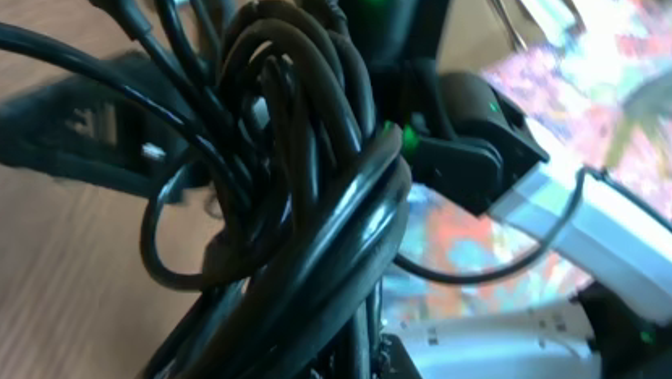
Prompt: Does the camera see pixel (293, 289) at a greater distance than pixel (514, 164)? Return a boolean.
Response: False

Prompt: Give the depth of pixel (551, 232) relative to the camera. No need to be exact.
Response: Approximately 0.33 m

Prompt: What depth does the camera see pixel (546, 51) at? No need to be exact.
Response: Approximately 0.87 m

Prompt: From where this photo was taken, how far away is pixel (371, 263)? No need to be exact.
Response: Approximately 0.08 m

